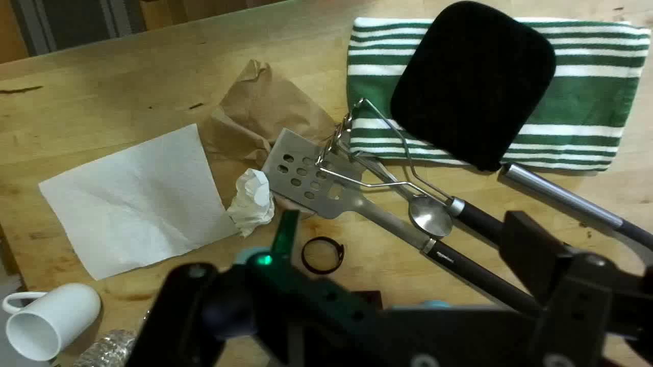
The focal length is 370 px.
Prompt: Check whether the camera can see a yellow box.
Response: No

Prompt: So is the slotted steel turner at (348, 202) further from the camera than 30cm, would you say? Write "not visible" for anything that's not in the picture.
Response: Yes

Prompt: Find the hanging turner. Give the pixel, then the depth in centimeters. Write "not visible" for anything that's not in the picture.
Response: not visible

